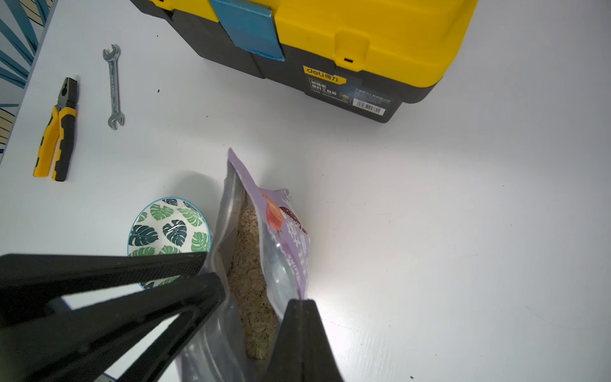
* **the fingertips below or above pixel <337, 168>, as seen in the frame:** Below.
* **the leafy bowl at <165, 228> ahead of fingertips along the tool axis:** 203 mm.
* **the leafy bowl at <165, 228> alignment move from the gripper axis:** 209 mm to the left, then 109 mm down.
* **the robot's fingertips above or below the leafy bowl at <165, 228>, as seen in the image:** Below.
